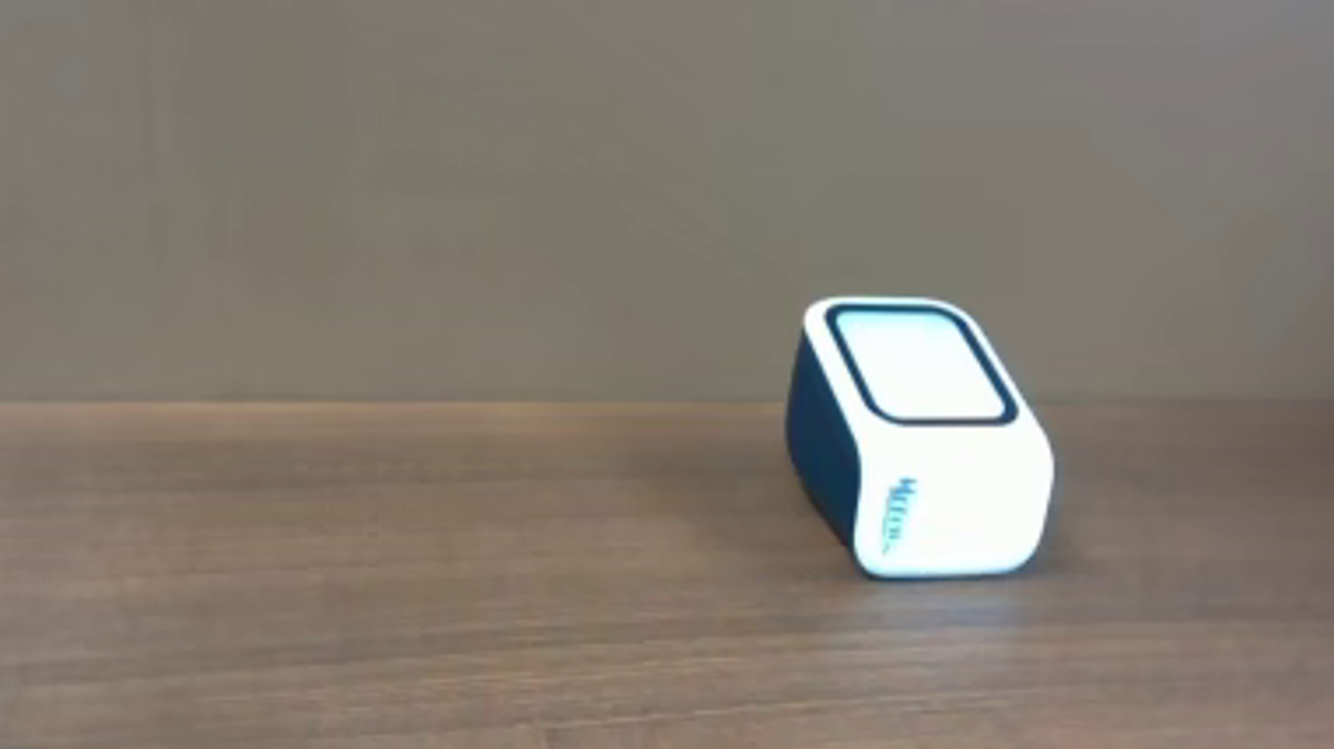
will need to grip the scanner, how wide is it 11.7 centimeters
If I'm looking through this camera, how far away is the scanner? 47.5 centimeters
